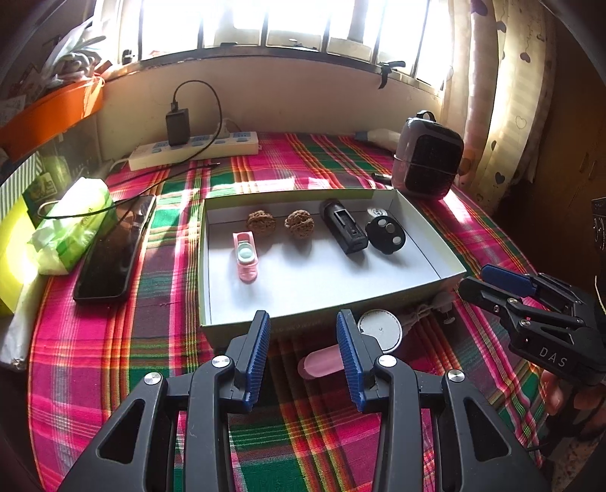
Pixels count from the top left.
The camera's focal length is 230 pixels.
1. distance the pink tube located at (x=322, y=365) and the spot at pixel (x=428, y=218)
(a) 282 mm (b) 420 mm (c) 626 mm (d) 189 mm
a
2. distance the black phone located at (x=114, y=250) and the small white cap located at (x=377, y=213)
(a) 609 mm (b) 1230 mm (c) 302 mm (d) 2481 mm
c
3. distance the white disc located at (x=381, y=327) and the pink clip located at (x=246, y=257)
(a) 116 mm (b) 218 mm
a
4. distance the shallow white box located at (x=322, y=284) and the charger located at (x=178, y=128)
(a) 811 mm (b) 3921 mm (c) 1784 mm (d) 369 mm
d
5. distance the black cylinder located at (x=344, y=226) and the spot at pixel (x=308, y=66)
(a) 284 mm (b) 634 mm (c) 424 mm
c
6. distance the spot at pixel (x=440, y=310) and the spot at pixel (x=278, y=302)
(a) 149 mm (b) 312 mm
a
